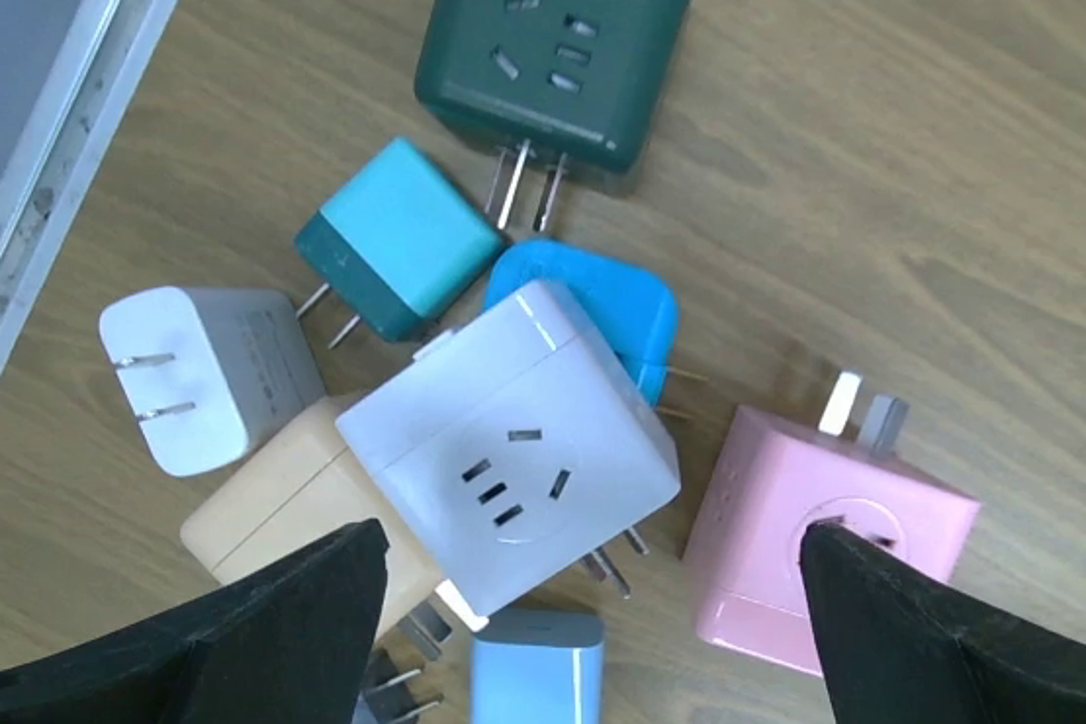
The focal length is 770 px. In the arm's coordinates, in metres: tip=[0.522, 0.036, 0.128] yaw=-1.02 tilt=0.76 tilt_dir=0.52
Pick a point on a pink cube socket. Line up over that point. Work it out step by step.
Pink cube socket: at (785, 474)
Where the gripper would land: (595, 512)
Offset right in the picture ≈ 0.046 m
Offset up in the picture ≈ 0.007 m
Picture right, in the arm's axes = (cos(yaw), sin(yaw)) = (cos(-1.02), sin(-1.02)) = (0.523, -0.852)
Picture up, in the arm's axes = (-sin(yaw), cos(yaw)) = (0.852, 0.523)
Move = offset right × picture right + offset up × picture up = 0.046 × (0.523, -0.852) + 0.007 × (0.852, 0.523) = (0.030, -0.036) m
Goal = tip + move = (0.522, 0.036) + (0.030, -0.036) = (0.552, 0.000) m
Distance to move = √(0.030² + (-0.036)²) = 0.047 m
Lined up before the move (within 0.02 m)? 0.047 ≥ 0.02, so no
